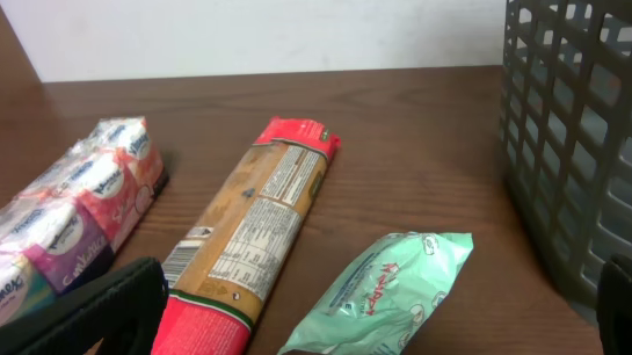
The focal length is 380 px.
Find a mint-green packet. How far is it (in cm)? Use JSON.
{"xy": [387, 291], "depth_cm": 22.4}
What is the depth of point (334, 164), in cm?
41.0
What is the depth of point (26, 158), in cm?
45.2
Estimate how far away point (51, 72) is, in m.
0.64
